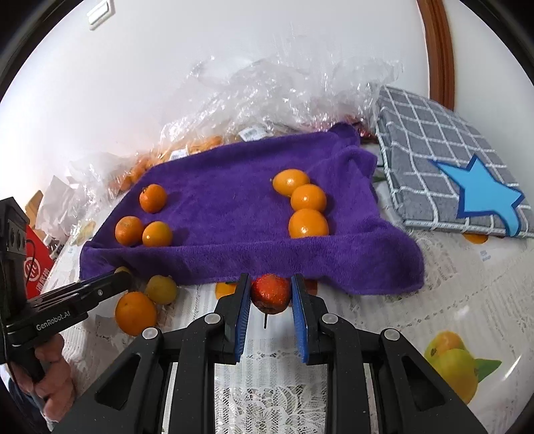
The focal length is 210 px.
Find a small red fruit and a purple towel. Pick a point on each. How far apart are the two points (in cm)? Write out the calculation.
Small red fruit: pixel (270, 294), depth ≈ 10.6 cm
Purple towel: pixel (233, 200), depth ≈ 24.3 cm
Offset in the image plane ≈ 8.1 cm
Depth offset = 24.3 − 10.6 = 13.7 cm
Distance = √(offset in the image plane² + depth offset²) = √(8.1² + 13.7²) = 15.9 cm
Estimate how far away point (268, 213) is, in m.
0.211
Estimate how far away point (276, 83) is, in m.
0.312
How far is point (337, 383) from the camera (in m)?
0.045
